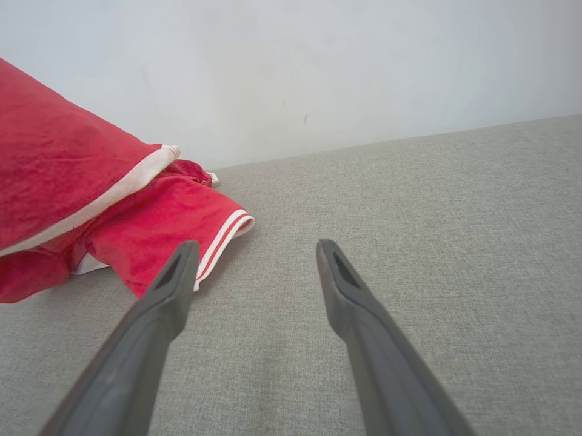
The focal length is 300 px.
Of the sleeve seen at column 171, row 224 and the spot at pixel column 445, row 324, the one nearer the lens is the spot at pixel column 445, row 324.
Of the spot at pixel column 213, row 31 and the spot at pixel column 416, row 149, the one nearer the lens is the spot at pixel column 416, row 149.
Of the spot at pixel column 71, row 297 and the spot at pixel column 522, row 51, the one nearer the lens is the spot at pixel column 71, row 297.
